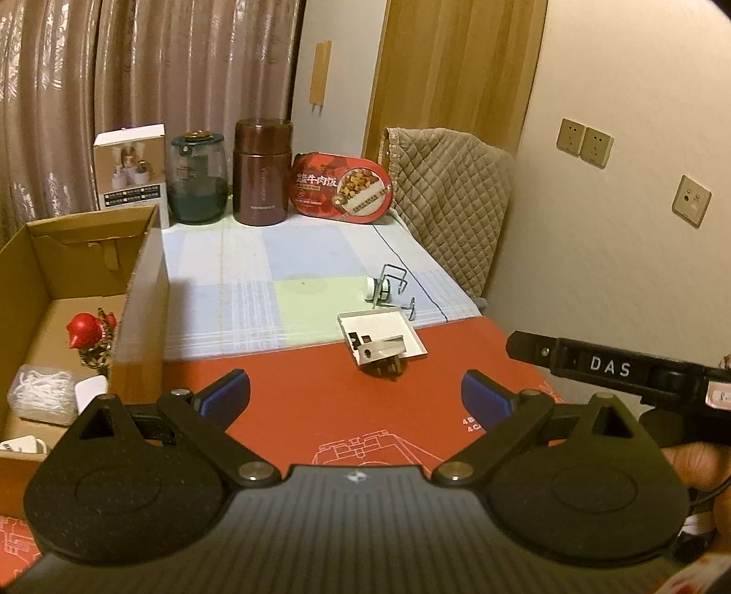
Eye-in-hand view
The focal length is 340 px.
In camera coordinates, point 211,365 has a depth of 35 centimetres.
Along the camera's viewing axis, point 603,100 is 60 centimetres out.
The distance between the camera and point 311,313 comes out to 44 centimetres.
The distance from the camera to point 145,346 is 26 centimetres.
Looking through the camera, point 429,145 is about 74 centimetres away.
Point 211,365 and point 603,100 are 100 centimetres apart.
The distance between the camera and point 417,27 comes out to 60 centimetres.
